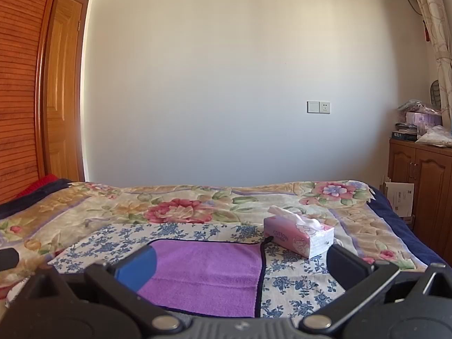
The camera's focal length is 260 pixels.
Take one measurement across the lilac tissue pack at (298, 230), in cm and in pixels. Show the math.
Real size ≈ 8.0 cm
Edge pixels: (290, 250), (304, 217)
Apparent size = √((304 - 290)² + (250 - 217)²) = 36 px
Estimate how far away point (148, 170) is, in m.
1.905
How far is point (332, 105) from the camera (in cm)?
168.4
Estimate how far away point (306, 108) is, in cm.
170.6
